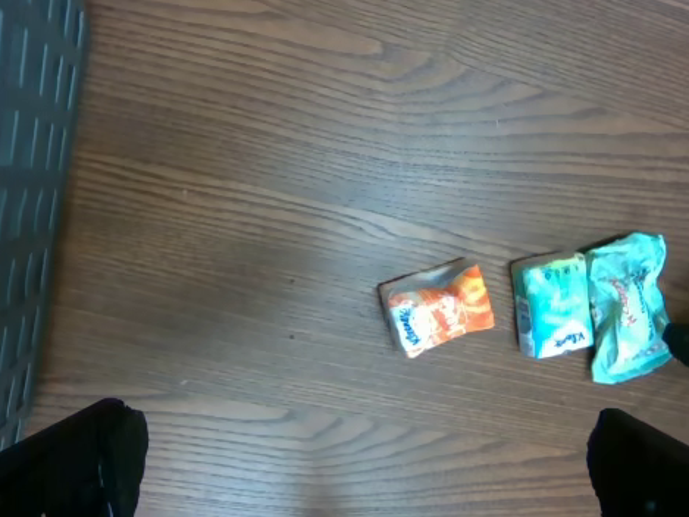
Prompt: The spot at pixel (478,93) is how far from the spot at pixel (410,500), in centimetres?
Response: Roughly 33.0 cm.

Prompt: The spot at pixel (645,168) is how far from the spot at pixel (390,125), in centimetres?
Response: Roughly 21.6 cm.

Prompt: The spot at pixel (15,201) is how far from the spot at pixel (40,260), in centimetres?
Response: Roughly 7.0 cm.

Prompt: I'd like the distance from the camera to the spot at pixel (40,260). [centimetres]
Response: Roughly 30.1 cm.

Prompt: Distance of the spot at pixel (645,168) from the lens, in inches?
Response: Roughly 14.9 in.

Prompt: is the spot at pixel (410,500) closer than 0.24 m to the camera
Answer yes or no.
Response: No.

